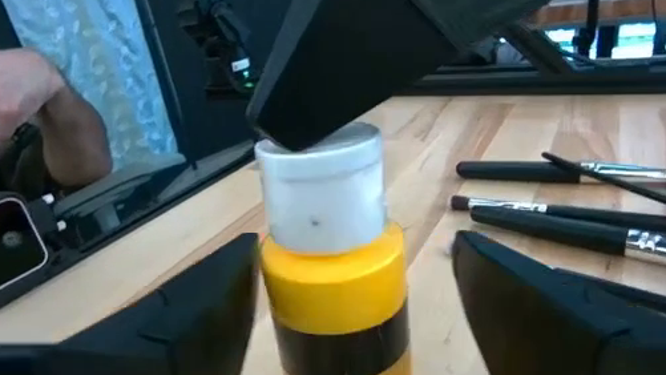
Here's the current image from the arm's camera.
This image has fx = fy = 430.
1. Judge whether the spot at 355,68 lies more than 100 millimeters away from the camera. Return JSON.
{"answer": false}
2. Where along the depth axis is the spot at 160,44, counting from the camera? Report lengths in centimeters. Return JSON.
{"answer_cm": 275.5}
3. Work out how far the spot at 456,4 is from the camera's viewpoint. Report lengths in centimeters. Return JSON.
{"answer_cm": 7.8}
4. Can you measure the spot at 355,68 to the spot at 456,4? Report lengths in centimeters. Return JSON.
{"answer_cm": 2.1}
